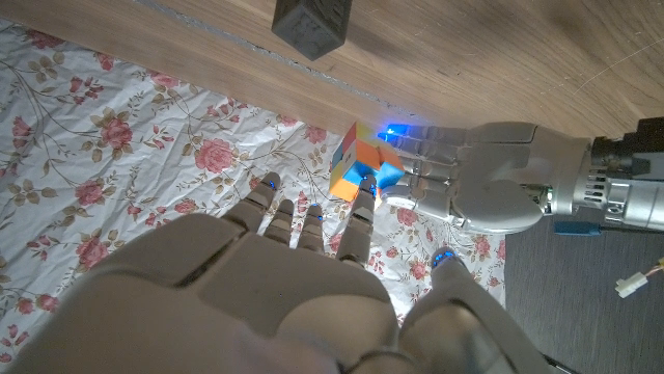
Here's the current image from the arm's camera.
From this vantage point, how far off is the dark block at (x=311, y=23)? Roughly is fine. 209 mm.
Please compute the straight-line distance between the dark block at (x=311, y=23) and the spot at (x=417, y=151). Roughly is fine. 161 mm.
If I'm looking through this camera, how far away is the spot at (x=611, y=39)? Roughly is fine. 229 mm.
What's the range from the camera to the spot at (x=417, y=151)? Roughly is fine. 267 mm.
Please tell me whether the spot at (x=279, y=195) or the spot at (x=396, y=56) is farther from the camera. The spot at (x=279, y=195).
Let me know the depth of the spot at (x=244, y=85). Roughly is fine. 489 mm.
